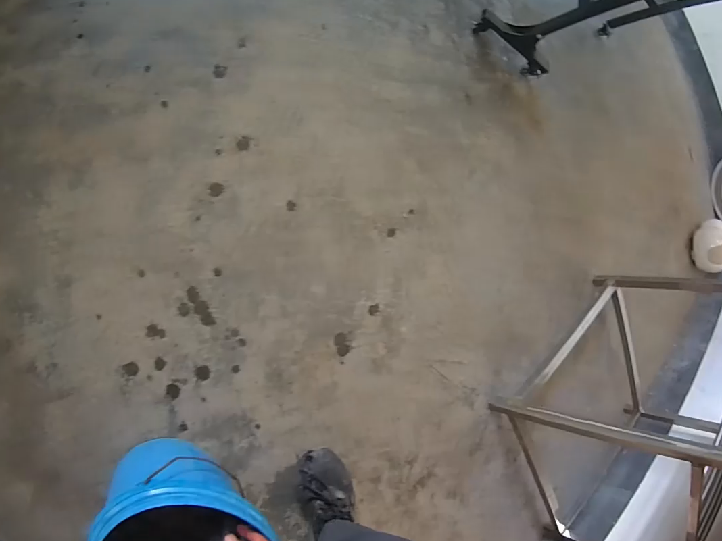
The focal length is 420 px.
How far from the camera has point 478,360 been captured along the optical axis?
92.7 cm

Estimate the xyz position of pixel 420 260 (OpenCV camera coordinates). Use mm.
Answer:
(122, -21, 860)

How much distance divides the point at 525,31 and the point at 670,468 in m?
1.444

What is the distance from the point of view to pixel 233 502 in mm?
407

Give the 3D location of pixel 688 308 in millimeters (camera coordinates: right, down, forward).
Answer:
(1608, 133, 1583)

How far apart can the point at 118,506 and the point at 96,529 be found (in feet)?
0.152

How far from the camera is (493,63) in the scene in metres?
1.000

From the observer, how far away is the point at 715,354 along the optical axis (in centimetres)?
129.0

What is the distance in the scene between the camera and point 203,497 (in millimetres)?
387

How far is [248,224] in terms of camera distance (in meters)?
0.690

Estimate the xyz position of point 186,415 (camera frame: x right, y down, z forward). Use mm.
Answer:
(-293, 226, 612)

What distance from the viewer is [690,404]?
114.0 centimetres

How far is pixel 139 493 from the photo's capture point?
365mm

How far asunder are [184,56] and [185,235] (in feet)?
1.108

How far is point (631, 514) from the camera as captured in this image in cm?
94.2
